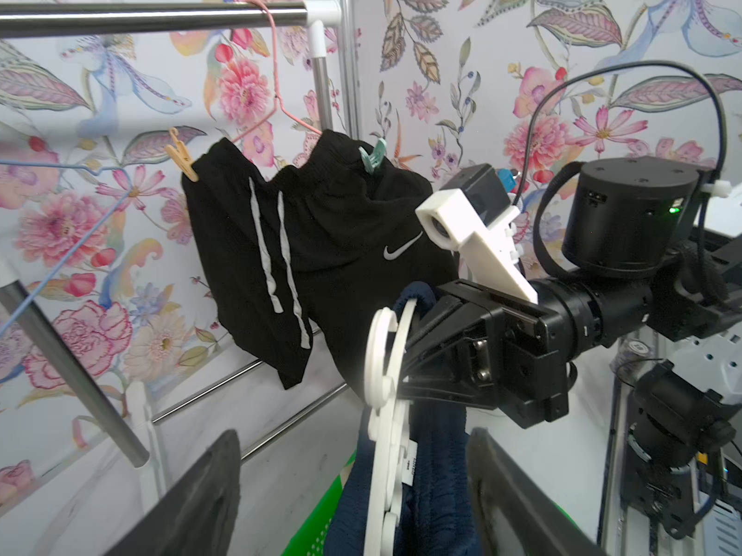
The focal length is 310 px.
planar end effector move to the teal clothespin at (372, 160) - 2 centimeters to the right and 3 centimeters up
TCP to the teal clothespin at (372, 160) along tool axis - 34 centimeters
